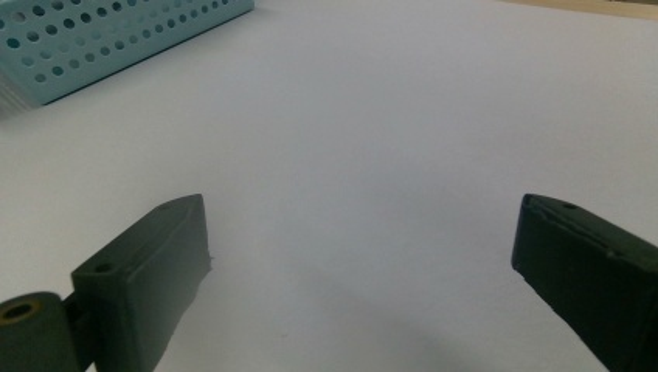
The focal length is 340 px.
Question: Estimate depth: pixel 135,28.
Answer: 336 millimeters.

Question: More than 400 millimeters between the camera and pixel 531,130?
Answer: No.

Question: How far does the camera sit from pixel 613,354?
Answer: 65 millimeters.

